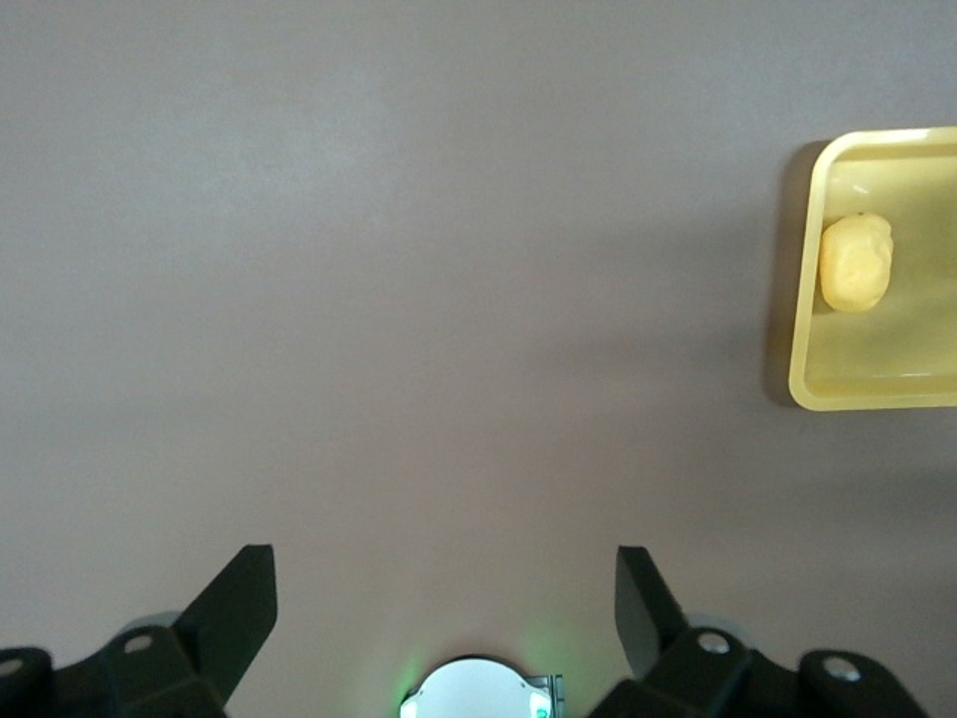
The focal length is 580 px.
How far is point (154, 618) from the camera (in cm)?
67.3
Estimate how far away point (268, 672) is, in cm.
70.6
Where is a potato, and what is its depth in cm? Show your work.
Location: (856, 243)
Endpoints: (856, 216), (856, 311)
Span in pixels = 311 − 216 = 95 px
Real span ≈ 8.6 cm
Depth = focal length × real span / span in pixels = 580 × 8.6 / 95 = 52.5 cm
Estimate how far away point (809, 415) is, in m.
0.598
